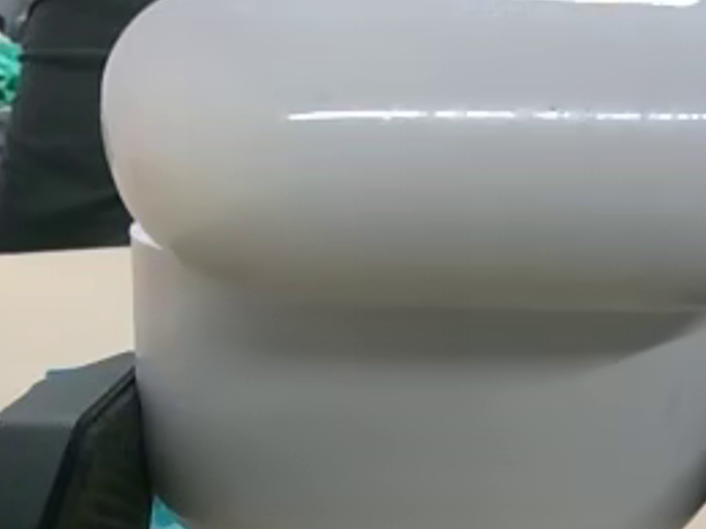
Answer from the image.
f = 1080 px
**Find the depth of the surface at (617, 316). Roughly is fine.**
About 8 centimeters

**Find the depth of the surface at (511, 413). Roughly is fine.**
About 8 centimeters

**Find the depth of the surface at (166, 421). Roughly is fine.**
About 9 centimeters

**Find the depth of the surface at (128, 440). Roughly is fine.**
About 9 centimeters

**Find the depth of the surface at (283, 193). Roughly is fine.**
About 7 centimeters

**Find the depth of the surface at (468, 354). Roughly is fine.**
About 8 centimeters

